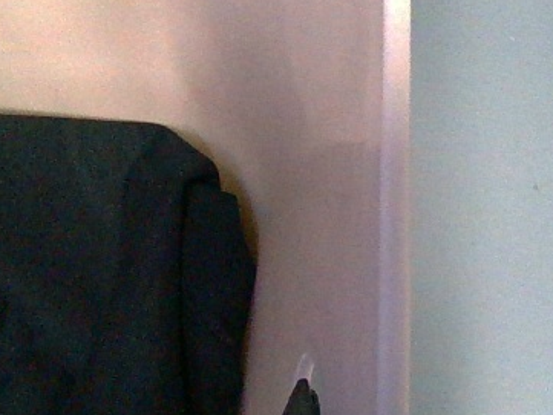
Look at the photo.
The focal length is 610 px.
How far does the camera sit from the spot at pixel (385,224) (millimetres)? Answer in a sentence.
From where the picture was taken, the spot at pixel (385,224) is about 68mm away.
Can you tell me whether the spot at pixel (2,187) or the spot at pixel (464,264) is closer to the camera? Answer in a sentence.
The nearer to the camera, of the spot at pixel (2,187) and the spot at pixel (464,264), is the spot at pixel (2,187).
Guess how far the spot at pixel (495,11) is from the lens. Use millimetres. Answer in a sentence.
The estimated depth of the spot at pixel (495,11) from the camera is 395mm.
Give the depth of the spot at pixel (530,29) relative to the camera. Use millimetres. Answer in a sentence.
The distance from the camera to the spot at pixel (530,29) comes out to 395mm.
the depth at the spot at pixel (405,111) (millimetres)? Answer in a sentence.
The spot at pixel (405,111) appears at a camera distance of 71mm.
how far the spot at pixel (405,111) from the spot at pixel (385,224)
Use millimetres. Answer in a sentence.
The actual distance between the spot at pixel (405,111) and the spot at pixel (385,224) is close to 13mm.
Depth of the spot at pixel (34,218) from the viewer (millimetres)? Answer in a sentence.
The camera is separated from the spot at pixel (34,218) by 208mm.
